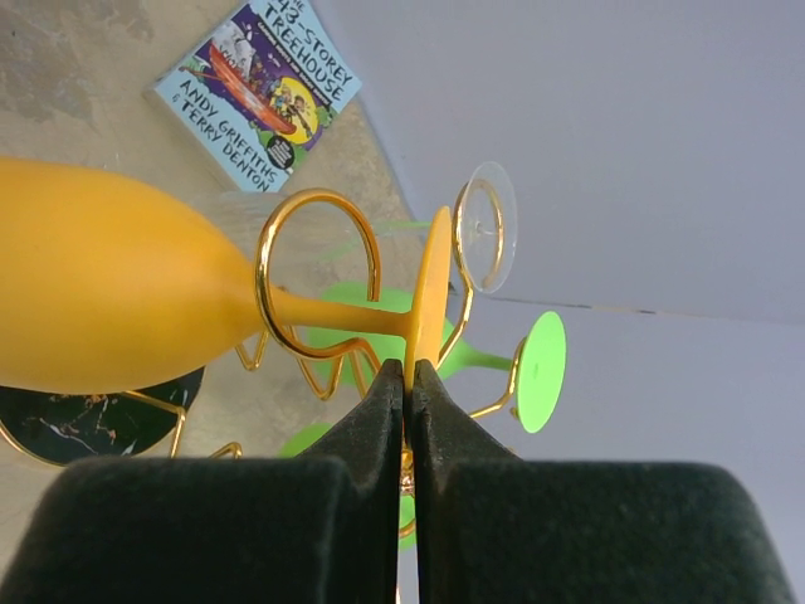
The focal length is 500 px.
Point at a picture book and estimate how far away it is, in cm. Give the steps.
Position in the image: (264, 84)
Opposite edges: (212, 32), (315, 144)
Size in pixels = √((315 - 212)² + (144 - 32)²) = 152 px
True size ≈ 13.2 cm
Distance = focal length · true size / size in pixels = 500 · 13.2 / 152 = 43.4 cm
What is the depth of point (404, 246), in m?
0.693
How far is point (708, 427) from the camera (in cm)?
56.0
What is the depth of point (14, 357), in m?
0.141
